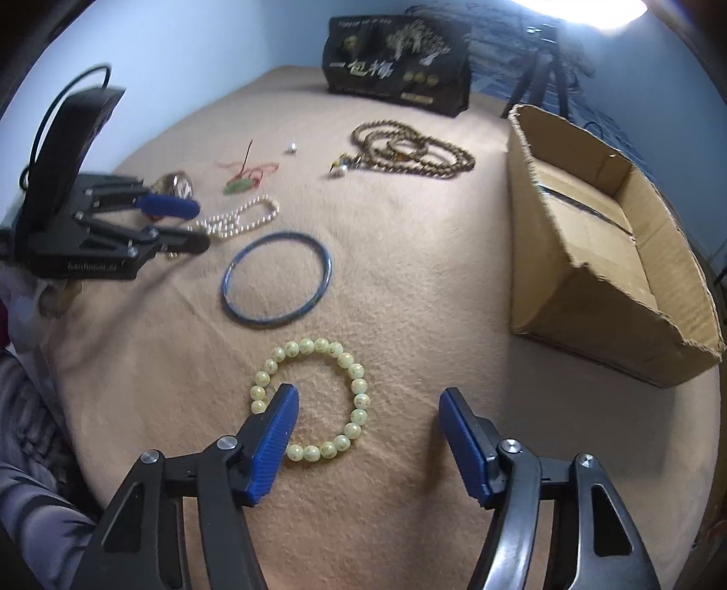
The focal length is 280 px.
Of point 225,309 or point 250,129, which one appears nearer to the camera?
point 225,309

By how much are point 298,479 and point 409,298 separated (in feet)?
0.359

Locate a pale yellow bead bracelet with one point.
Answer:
[357,395]

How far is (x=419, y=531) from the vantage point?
0.313 ft

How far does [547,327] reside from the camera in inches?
4.68

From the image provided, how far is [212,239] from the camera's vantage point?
0.607ft

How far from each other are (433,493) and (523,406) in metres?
0.063

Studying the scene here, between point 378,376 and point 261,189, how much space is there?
185 millimetres

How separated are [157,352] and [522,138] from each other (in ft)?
0.916

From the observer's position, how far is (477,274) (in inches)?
6.33

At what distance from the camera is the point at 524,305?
12.7 cm

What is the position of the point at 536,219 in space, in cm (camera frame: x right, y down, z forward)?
(8.3, -4.7, 11.2)

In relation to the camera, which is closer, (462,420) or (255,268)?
(462,420)

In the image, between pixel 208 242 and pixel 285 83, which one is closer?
pixel 208 242

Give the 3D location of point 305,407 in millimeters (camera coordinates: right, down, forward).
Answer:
(-29, 44, 126)

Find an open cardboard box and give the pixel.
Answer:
(604, 253)

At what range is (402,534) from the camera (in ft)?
0.313

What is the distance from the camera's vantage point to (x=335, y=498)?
0.105m

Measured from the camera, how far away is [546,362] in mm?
132
